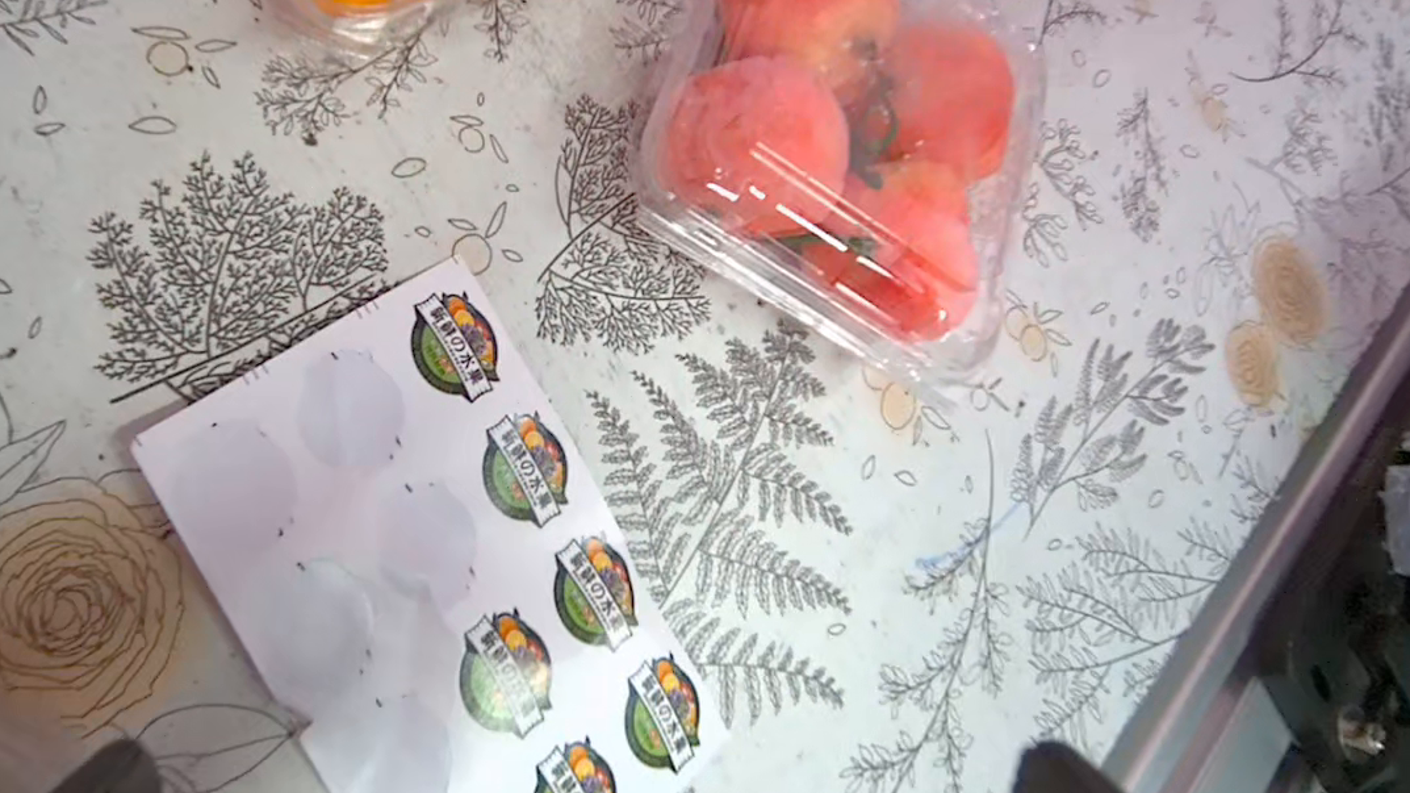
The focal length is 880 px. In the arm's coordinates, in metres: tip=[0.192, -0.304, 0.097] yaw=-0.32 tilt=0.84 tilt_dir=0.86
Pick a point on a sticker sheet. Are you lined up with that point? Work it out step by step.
Sticker sheet: pixel (379, 493)
Where the gripper would land if lowered straight down: (423, 678)
Offset right in the picture ~ -0.012 m
Offset up in the picture ~ 0.032 m
Picture right, in the arm's axes = (cos(yaw), sin(yaw)) = (cos(-0.32), sin(-0.32)) = (0.949, -0.315)
Picture up, in the arm's axes = (-sin(yaw), cos(yaw)) = (0.315, 0.949)
Move = offset right * picture right + offset up * picture up = -0.012 * (0.949, -0.315) + 0.032 * (0.315, 0.949) = (-0.001, 0.034) m
Target = tip + move = (0.192, -0.304) + (-0.001, 0.034) = (0.191, -0.270) m
Length of the move = sqrt((-0.001)**2 + 0.034**2) = 0.034 m
Lined up (within 0.02 m)? 0.034 >= 0.02, so no
